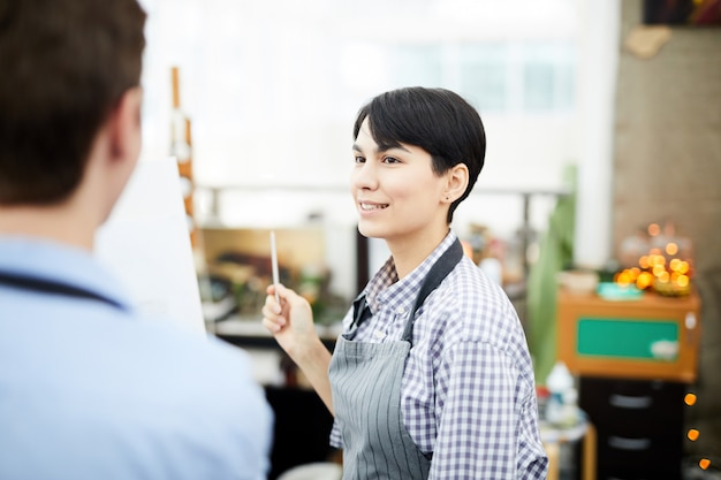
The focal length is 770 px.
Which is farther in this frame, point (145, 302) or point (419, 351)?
point (145, 302)

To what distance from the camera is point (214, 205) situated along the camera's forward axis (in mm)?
4297

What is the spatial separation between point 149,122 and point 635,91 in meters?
2.74

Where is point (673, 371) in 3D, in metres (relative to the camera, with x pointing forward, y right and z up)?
(3.58, 1.45, -0.61)

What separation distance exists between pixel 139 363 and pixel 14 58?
0.22 m

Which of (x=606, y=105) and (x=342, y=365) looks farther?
(x=606, y=105)

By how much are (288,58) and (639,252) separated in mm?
5692

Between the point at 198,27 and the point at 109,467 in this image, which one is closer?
the point at 109,467

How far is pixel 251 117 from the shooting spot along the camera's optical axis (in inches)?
278

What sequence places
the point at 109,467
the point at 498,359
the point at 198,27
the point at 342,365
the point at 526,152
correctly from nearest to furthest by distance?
the point at 109,467, the point at 498,359, the point at 342,365, the point at 198,27, the point at 526,152

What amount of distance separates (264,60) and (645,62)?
4.44 metres

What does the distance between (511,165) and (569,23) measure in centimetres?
210

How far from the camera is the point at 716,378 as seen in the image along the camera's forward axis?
412 centimetres

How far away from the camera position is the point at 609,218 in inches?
166

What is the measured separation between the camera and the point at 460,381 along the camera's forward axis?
99cm

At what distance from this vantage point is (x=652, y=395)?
360 centimetres

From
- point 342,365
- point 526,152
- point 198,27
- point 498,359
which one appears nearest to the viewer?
point 498,359

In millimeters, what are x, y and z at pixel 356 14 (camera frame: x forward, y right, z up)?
(11406, -60, 3335)

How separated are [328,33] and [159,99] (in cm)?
675

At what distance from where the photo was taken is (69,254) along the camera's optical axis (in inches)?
21.1

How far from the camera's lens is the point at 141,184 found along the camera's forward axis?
4.37 feet

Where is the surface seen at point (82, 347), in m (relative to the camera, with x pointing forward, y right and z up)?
(0.51, -0.18, -0.07)

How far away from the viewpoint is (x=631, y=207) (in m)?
4.12
